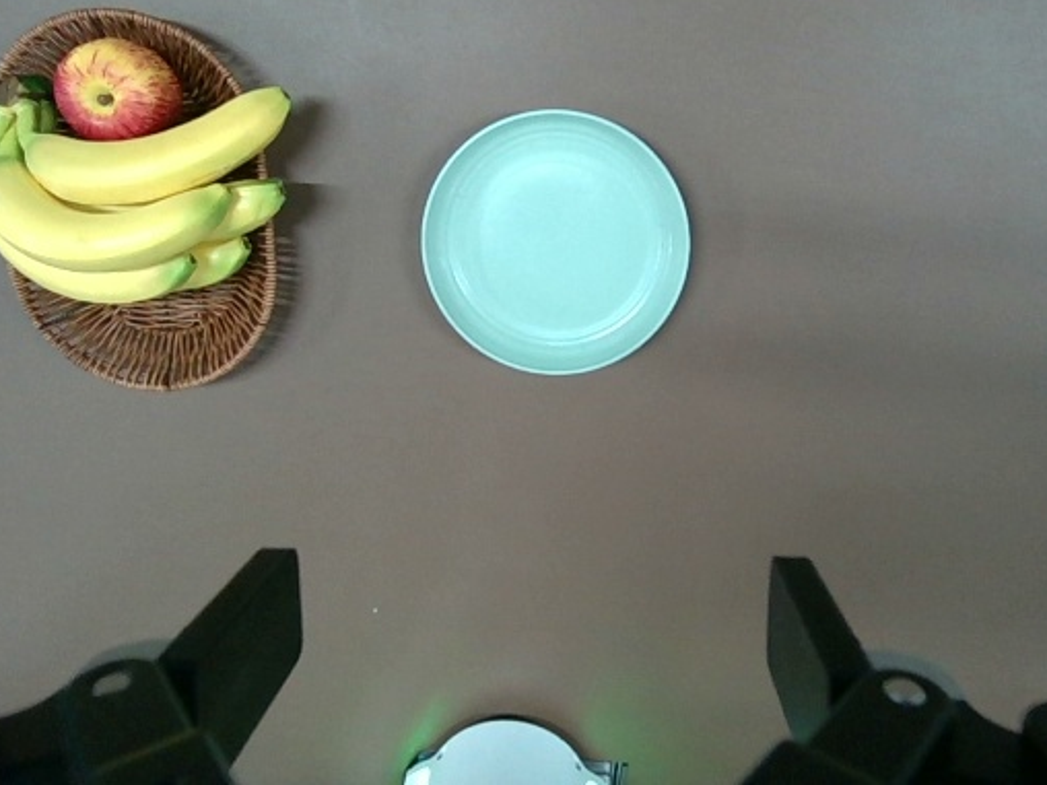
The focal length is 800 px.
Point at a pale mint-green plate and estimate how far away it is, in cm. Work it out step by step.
Position in the image: (555, 237)
Edge pixels: (421, 243), (691, 243)
Apparent size = 691 - 421 = 270 px
Physical size ≈ 20.0 cm
Distance from the camera = focal length · physical size / apparent size = 800 · 20.0 / 270 = 59.3 cm
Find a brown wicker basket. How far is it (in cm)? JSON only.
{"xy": [149, 340], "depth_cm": 62.4}
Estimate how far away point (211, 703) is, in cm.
11.5
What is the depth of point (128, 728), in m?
0.094
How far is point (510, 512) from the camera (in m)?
0.670
